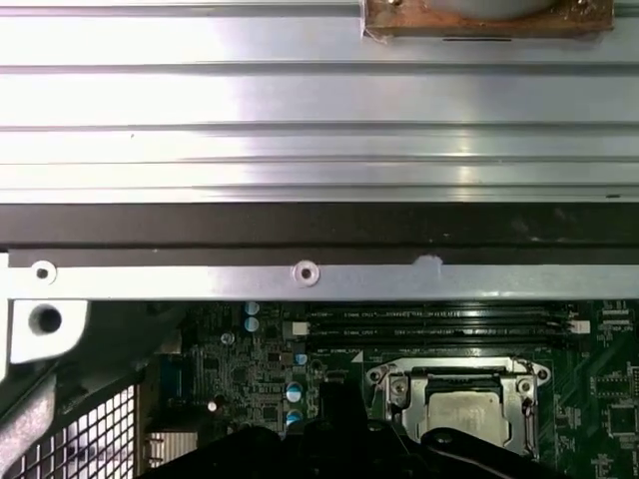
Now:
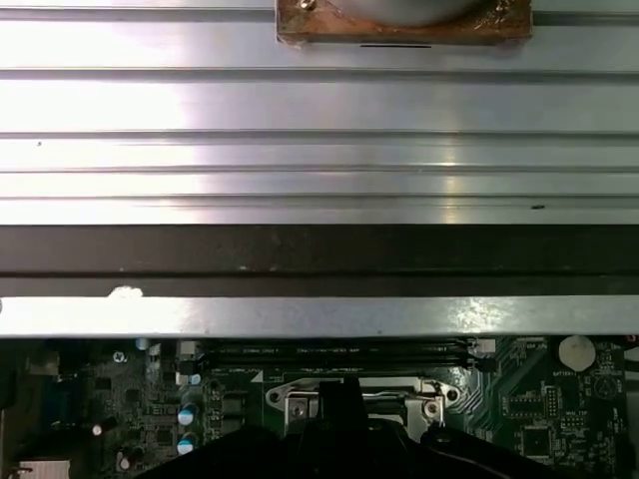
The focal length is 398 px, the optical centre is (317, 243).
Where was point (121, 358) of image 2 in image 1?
[228, 340]
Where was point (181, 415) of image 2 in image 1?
[289, 393]
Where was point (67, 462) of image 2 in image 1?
[194, 434]
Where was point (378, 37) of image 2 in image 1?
[461, 31]
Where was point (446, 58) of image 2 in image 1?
[525, 51]
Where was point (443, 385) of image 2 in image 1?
[534, 365]
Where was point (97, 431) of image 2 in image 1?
[212, 407]
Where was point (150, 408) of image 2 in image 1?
[256, 387]
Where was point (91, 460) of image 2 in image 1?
[205, 435]
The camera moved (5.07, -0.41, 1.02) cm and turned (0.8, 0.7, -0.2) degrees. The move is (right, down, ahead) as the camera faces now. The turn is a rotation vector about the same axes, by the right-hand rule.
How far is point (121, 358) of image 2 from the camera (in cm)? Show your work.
Same point in image 1: (228, 340)
Lens distortion: small
Corrected for the turn = (228, 340) rotated by (-0.8, -0.7, 0.2) degrees = (222, 346)
Disparity in x = 222 - 121 = 101 px
Pixels from centre = 222 - 317 = -95 px
Depth = (focal length * move right - pixels from centre * move ahead) / disparity = (398 * 5.07 - (-95) * 1.02) / 101 = (2017.86 - (-96.9)) / 101 = 2114.76 / 101 = 20.9 cm
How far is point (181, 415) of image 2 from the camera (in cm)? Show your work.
Same point in image 1: (289, 393)
Lens distortion: small
Corrected for the turn = (289, 393) rotated by (-0.8, -0.7, 0.2) degrees = (283, 399)
Disparity in x = 283 - 181 = 102 px
Pixels from centre = 283 - 317 = -34 px
Depth = (focal length * move right - pixels from centre * move ahead) / disparity = (398 * 5.07 - (-34) * 1.02) / 102 = (2017.86 - (-34.68)) / 102 = 2052.54 / 102 = 20.1 cm
